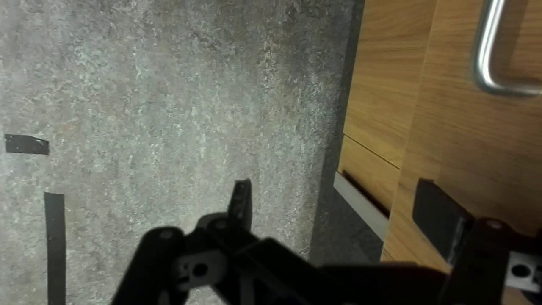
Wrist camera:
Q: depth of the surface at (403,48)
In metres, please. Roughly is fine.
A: Its depth is about 0.59 metres.
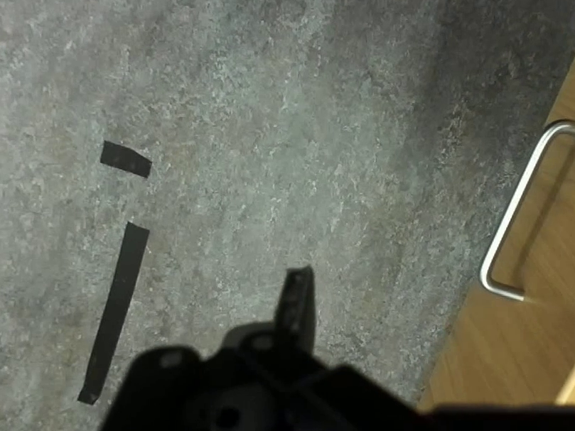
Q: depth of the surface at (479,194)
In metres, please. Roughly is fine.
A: Its depth is about 1.06 metres.
